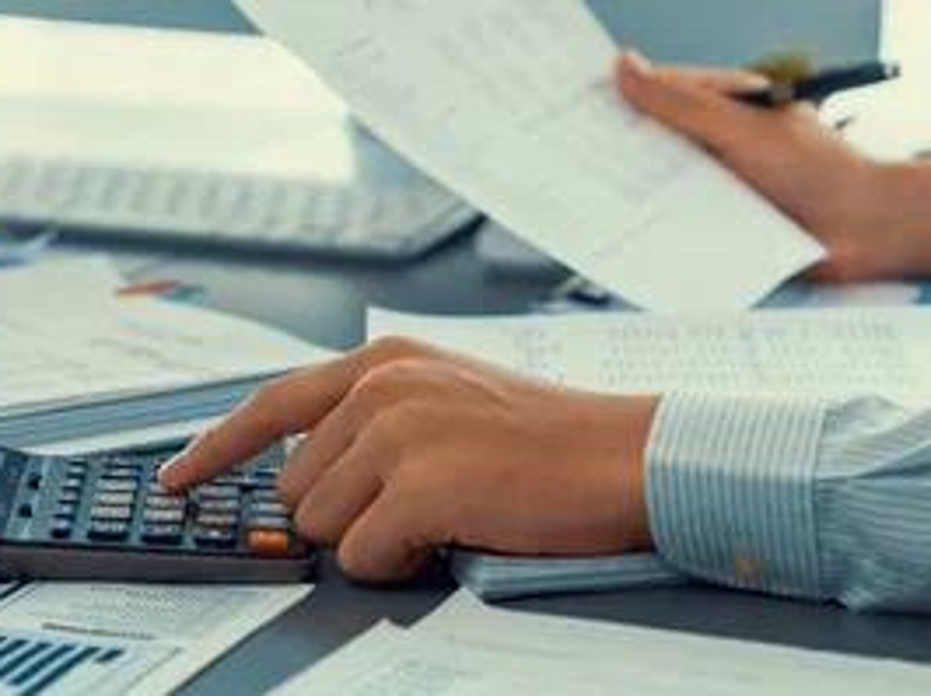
The dark pen has a depth from the camera of 209 cm.
The shirt cuff at pixel (736, 491) has a depth from the camera of 161 cm.
The spot at (827, 208) has a depth from the camera of 206 cm.
The computer keyboard has a depth from the camera of 218 cm.
The spot at (393, 239) has a depth from the camera of 212 cm.
The spot at (225, 550) has a depth from the camera of 161 cm.
The range from the camera to the spot at (558, 424) is 163 cm.
